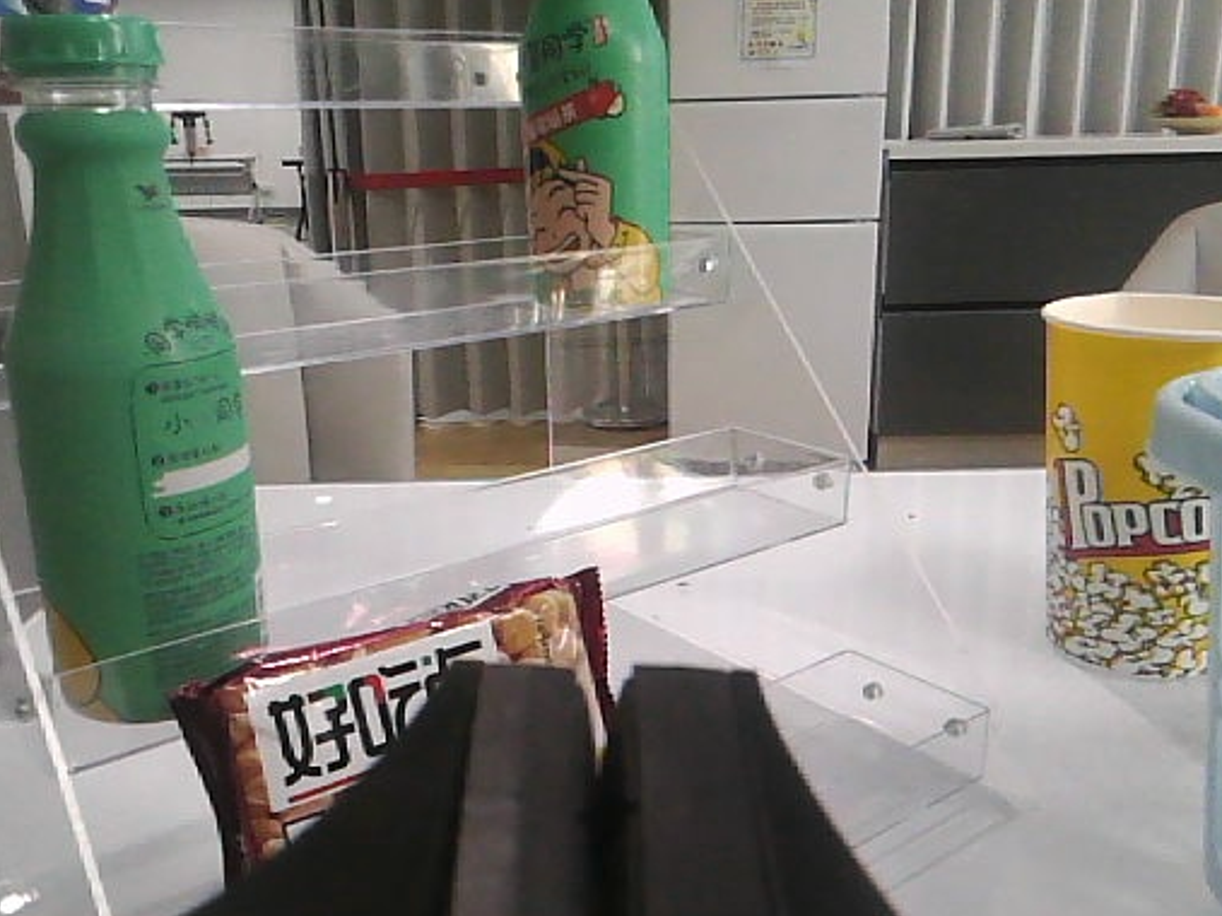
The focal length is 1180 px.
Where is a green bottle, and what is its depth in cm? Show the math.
Pixel: (124, 389)
Edge pixels: (79, 11), (166, 710)
Apparent size = sqrt((166 - 79)**2 + (710 - 11)**2) = 704 px
Real size ~ 19.7 cm
Distance from the camera = focal length * real size / apparent size = 1180 * 19.7 / 704 = 33.0 cm
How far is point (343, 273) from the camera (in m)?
0.465
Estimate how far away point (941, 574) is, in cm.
74.1
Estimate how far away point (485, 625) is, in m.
0.375
